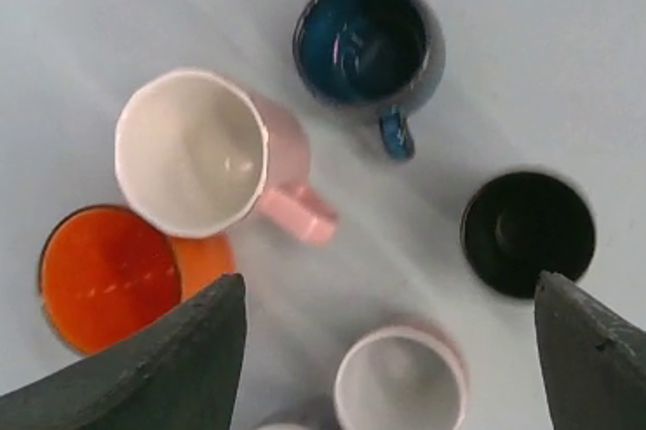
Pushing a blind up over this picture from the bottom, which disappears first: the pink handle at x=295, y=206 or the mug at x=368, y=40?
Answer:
the pink handle
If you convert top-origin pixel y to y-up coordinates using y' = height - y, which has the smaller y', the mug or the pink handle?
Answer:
the pink handle
